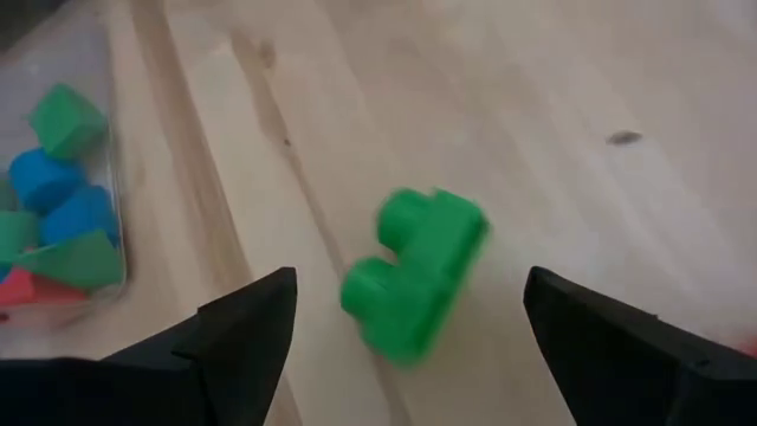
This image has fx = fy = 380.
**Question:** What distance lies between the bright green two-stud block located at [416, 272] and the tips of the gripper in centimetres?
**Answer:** 2.3

